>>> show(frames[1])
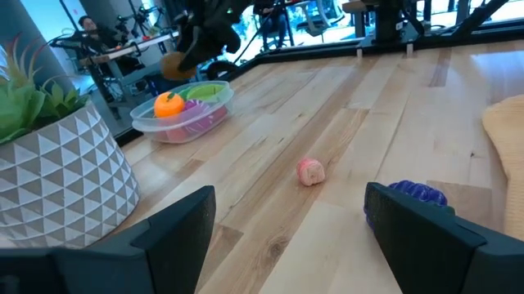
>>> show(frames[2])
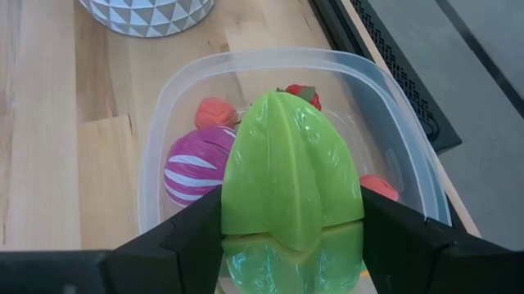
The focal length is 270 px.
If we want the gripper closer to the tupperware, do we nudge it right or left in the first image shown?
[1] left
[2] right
1
